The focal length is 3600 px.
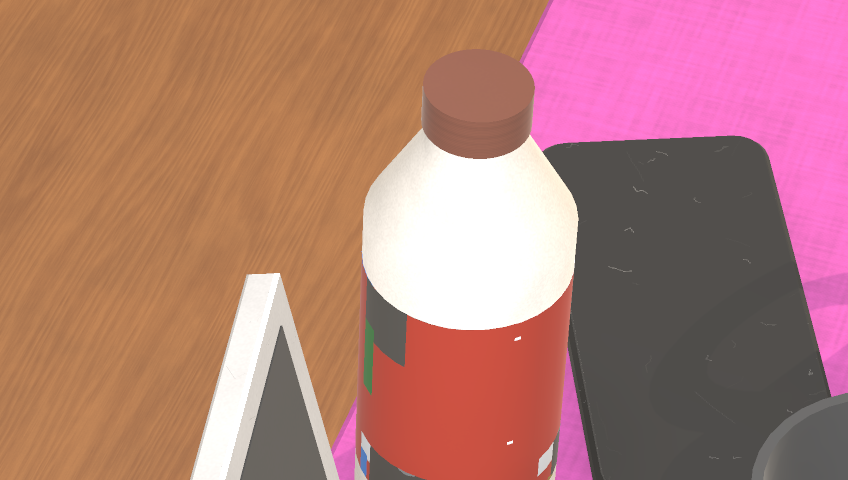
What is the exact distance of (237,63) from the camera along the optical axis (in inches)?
90.53

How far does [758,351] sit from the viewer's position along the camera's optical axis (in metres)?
1.100

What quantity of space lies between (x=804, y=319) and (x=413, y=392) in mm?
162

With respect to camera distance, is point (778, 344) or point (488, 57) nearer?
point (488, 57)

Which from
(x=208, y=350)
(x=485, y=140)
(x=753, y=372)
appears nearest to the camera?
(x=485, y=140)

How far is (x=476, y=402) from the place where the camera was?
100.2cm

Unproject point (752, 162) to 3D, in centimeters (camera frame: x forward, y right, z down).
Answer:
(116.3, 10.6, -2.5)

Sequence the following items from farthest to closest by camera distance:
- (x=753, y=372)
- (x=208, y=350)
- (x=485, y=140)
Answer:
(x=208, y=350) > (x=753, y=372) > (x=485, y=140)

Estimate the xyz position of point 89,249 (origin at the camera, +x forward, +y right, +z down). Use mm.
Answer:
(2169, -202, 6)

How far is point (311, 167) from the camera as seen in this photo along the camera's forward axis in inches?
87.80

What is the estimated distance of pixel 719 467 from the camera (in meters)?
1.064

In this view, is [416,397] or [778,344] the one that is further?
[778,344]

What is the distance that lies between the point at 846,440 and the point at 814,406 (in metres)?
0.017

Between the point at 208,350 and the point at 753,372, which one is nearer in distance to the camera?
the point at 753,372

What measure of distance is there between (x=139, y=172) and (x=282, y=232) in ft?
0.338

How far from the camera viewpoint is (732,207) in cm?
114.7

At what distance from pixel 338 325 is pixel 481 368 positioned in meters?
1.139

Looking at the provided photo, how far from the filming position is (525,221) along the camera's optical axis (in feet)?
3.189

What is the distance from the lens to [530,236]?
974 millimetres

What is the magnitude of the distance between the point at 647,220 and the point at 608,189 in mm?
18

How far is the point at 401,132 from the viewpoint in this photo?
2.257m

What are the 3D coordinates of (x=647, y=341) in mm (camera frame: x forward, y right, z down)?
(1102, 68, 31)
